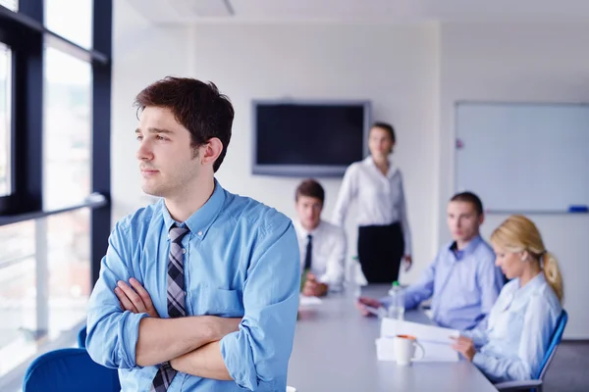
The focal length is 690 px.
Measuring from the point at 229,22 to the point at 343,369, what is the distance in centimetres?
446

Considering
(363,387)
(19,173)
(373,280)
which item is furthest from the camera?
(373,280)

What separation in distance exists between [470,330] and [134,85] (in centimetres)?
423

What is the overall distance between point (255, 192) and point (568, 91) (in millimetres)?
2953

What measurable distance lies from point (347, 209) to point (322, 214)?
3.79 ft

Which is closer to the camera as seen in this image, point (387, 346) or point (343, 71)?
point (387, 346)

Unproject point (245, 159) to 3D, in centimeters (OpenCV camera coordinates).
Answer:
(-45, -34, 640)

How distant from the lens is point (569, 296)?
620 cm

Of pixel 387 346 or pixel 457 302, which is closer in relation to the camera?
pixel 387 346

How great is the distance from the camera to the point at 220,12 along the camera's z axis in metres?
5.63

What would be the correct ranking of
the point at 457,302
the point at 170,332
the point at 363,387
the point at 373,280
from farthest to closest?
the point at 373,280, the point at 457,302, the point at 363,387, the point at 170,332

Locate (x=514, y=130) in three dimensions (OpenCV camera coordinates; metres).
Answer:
(1.96, -0.58, 6.12)

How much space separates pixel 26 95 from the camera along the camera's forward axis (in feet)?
13.6

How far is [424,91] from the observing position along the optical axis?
632 cm

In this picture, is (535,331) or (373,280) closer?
(535,331)

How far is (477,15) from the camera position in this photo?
584 cm

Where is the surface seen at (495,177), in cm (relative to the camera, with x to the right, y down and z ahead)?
(180, -16, 616)

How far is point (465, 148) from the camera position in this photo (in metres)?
6.16

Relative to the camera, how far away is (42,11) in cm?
404

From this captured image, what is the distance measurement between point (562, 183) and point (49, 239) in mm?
4346

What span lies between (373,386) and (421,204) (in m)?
4.28

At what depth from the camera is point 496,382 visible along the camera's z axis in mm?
2674

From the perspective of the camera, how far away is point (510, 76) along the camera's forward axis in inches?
242
